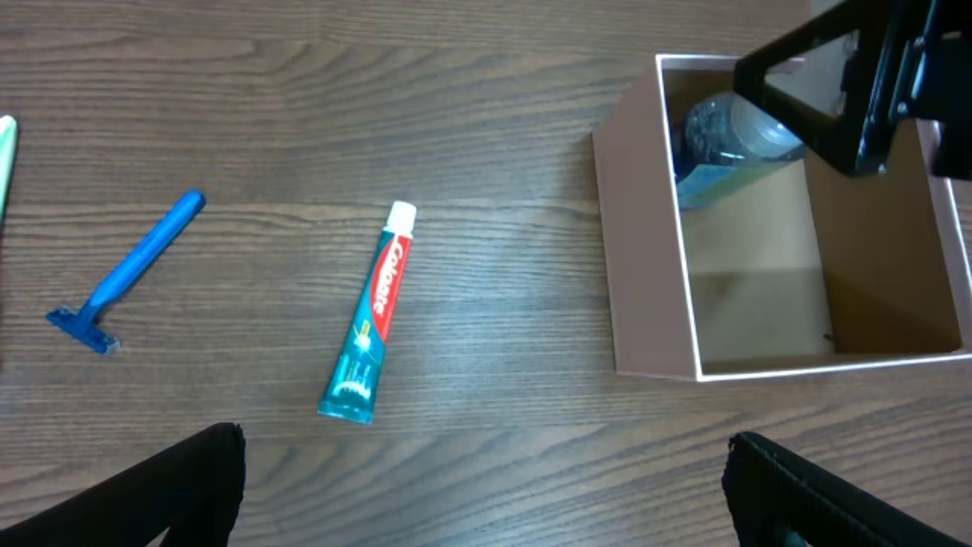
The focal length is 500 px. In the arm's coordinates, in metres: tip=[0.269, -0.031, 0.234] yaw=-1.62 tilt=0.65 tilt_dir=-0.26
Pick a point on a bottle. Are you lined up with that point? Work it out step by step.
Bottle: at (734, 145)
Going straight down, the gripper lands at: (426, 387)
Error right in the image ≈ 0.161 m
Error up in the image ≈ 0.138 m
Image right, in the arm's axes = (cos(yaw), sin(yaw)) = (cos(-1.62), sin(-1.62)) = (-0.049, -0.999)
Image up, in the arm's axes = (-sin(yaw), cos(yaw)) = (0.999, -0.049)
Move = error right * image right + error up * image up = 0.161 * (-0.049, -0.999) + 0.138 * (0.999, -0.049) = (0.130, -0.168) m
New position = tip + move = (0.269, -0.031) + (0.130, -0.168) = (0.399, -0.199) m
Distance to move = sqrt(0.130^2 + (-0.168)^2) = 0.212 m
Lined up (within 0.02 m)? 0.212 >= 0.02, so no
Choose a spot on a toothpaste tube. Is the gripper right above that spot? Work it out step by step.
Toothpaste tube: at (353, 389)
Going straight down, the gripper lands at: (426, 387)
Error right in the image ≈ -0.046 m
Error up in the image ≈ -0.001 m
Image right, in the arm's axes = (cos(yaw), sin(yaw)) = (cos(-1.62), sin(-1.62)) = (-0.049, -0.999)
Image up, in the arm's axes = (-sin(yaw), cos(yaw)) = (0.999, -0.049)
Move = error right * image right + error up * image up = -0.046 * (-0.049, -0.999) + (-0.001) * (0.999, -0.049) = (0.001, 0.046) m
New position = tip + move = (0.269, -0.031) + (0.001, 0.046) = (0.270, 0.015) m
Distance to move = sqrt(0.001^2 + 0.046^2) = 0.046 m
Lined up (within 0.02 m)? 0.046 >= 0.02, so no
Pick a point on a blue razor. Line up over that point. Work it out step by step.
Blue razor: at (76, 324)
Going straight down, the gripper lands at: (426, 387)
Error right in the image ≈ -0.212 m
Error up in the image ≈ 0.036 m
Image right, in the arm's axes = (cos(yaw), sin(yaw)) = (cos(-1.62), sin(-1.62)) = (-0.049, -0.999)
Image up, in the arm's axes = (-sin(yaw), cos(yaw)) = (0.999, -0.049)
Move = error right * image right + error up * image up = -0.212 * (-0.049, -0.999) + 0.036 * (0.999, -0.049) = (0.046, 0.210) m
New position = tip + move = (0.269, -0.031) + (0.046, 0.210) = (0.315, 0.179) m
Distance to move = sqrt(0.046^2 + 0.210^2) = 0.215 m
Lined up already (within 0.02 m)? 0.215 >= 0.02, so no
